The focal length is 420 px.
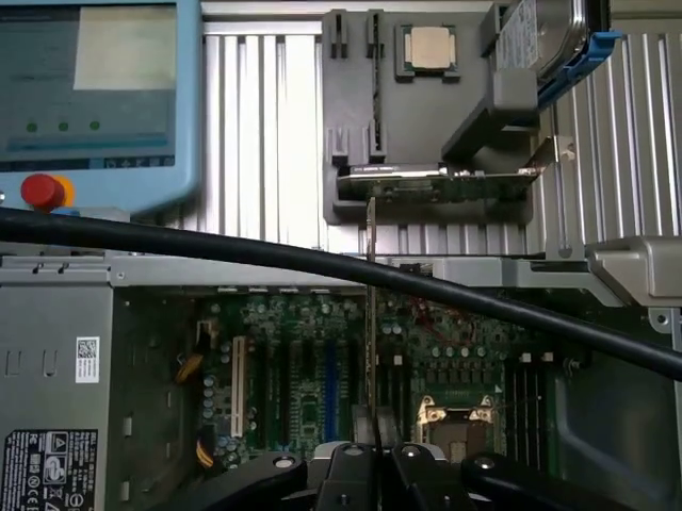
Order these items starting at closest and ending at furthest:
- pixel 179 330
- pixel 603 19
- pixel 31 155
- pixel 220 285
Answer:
pixel 220 285
pixel 603 19
pixel 179 330
pixel 31 155

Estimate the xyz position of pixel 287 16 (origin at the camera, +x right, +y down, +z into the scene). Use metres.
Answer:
(-0.055, -0.254, 0.433)

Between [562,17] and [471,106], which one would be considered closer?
[562,17]

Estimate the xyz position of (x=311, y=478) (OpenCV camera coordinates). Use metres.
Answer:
(-0.007, 0.054, 0.103)

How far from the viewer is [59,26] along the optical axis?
39.2 centimetres

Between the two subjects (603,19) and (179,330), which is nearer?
(603,19)

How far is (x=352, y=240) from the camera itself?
41.4cm

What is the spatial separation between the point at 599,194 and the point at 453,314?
0.664 ft

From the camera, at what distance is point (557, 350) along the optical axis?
38.3 cm

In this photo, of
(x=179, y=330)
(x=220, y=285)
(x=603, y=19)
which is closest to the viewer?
(x=220, y=285)

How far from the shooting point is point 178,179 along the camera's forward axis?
1.216ft

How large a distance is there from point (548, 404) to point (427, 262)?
24.0 centimetres

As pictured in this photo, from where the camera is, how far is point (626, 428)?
0.962 ft

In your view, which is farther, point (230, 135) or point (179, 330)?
point (230, 135)

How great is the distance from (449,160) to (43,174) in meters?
0.364

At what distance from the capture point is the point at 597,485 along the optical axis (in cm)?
32.7

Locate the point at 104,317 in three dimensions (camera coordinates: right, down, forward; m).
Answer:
(-0.134, 0.033, 0.236)

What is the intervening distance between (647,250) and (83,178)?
432mm

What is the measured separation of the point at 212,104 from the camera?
42.2 centimetres

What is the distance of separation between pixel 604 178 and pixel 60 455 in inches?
19.99

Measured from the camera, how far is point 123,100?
38.5cm

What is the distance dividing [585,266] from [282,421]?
27.4 cm

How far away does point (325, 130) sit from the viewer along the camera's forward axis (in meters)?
0.412
